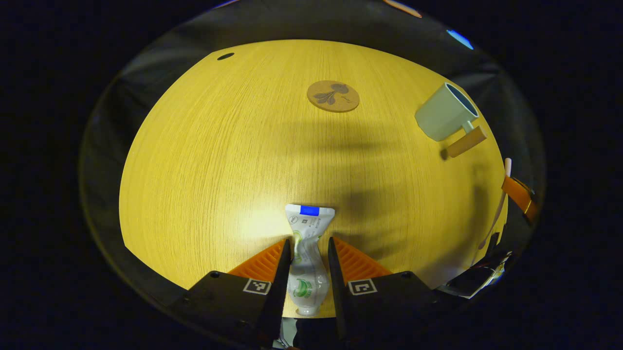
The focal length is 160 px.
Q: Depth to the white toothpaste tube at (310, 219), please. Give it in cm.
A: Approximately 14.1 cm.
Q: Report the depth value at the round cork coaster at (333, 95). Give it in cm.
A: Approximately 20.0 cm.
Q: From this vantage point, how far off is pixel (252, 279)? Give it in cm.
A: Approximately 6.7 cm.
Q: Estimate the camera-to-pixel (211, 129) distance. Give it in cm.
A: Approximately 17.5 cm.
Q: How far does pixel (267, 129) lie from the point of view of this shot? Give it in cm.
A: Approximately 18.0 cm.
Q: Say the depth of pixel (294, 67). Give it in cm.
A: Approximately 22.2 cm.
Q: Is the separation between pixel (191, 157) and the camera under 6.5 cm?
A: No.
